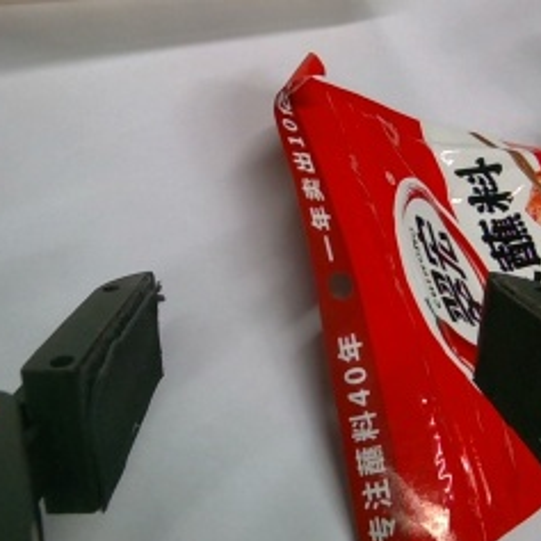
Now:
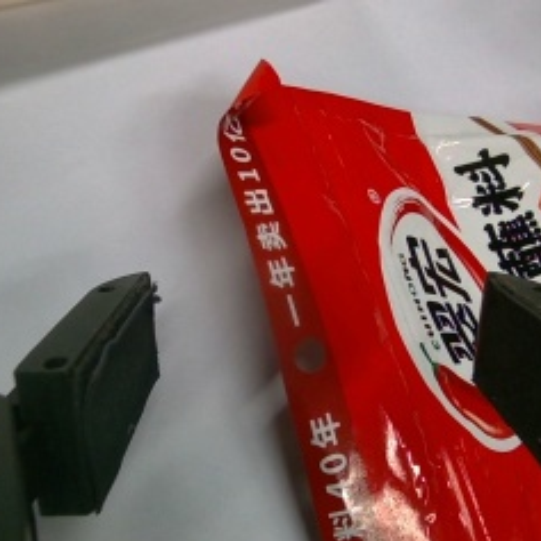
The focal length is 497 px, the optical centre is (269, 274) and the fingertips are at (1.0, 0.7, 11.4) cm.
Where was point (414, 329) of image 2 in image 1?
[421, 287]
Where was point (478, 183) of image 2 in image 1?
[474, 185]
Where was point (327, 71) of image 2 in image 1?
[353, 80]
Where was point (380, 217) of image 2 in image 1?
[395, 196]
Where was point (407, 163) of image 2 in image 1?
[416, 160]
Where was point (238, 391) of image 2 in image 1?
[280, 317]
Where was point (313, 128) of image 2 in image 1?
[344, 118]
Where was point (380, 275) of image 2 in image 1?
[394, 239]
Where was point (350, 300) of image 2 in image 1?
[371, 251]
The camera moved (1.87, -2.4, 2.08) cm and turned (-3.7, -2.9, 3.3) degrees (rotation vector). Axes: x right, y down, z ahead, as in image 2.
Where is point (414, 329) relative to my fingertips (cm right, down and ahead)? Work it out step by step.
In image 1: (421, 287)
Lens distortion: small
Corrected for the turn = (421, 287) rotated by (3.7, 2.9, -3.3) degrees = (449, 245)
Disparity in y = 245 − 329 = -84 px
Pixels from centre = 245 − 274 = -29 px
Depth = (focal length × move down − pixels from centre × move ahead) ÷ disparity = (497 × (-2.4) − (-29) × 2.08) ÷ (-84) = (-1192.8 − (-60.32)) ÷ (-84) = -1132.48 ÷ (-84) = 13.5 cm
Right of the camera = (x − centre x) × depth ÷ focal length = (414 − 269) × 13.5 ÷ 497 = 3.9 cm
Down from the camera = (y − centre y) × depth ÷ focal length = (329 − 274) × 13.5 ÷ 497 = 1.5 cm
Offset = (right, down, depth) − fingertips = (3.9, 1.5, 13.5) − (1.0, 0.7, 11.4) = (2.9, 0.8, 2.1) cm
Between the fingers? no
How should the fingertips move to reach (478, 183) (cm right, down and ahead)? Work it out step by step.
In image 1: (474, 185)
Lens distortion: small
Corrected for the turn = (474, 185) rotated by (3.7, 2.9, -3.3) degrees = (501, 136)
Disparity in y = 136 − 183 = -47 px
Pixels from centre = 136 − 274 = -138 px
Depth = (focal length × move down − pixels from centre × move ahead) ÷ disparity = (497 × (-2.4) − (-138) × 2.08) ÷ (-47) = (-1192.8 − (-287.04)) ÷ (-47) = -905.76 ÷ (-47) = 19.3 cm
Right of the camera = (x − centre x) × depth ÷ focal length = (478 − 269) × 19.3 ÷ 497 = 8.1 cm
Down from the camera = (y − centre y) × depth ÷ focal length = (183 − 274) × 19.3 ÷ 497 = -3.5 cm
Offset = (right, down, depth) − fingertips = (8.1, -3.5, 19.3) − (1.0, 0.7, 11.4) = (7.1, -4.2, 7.9) cm
Between the fingers? no
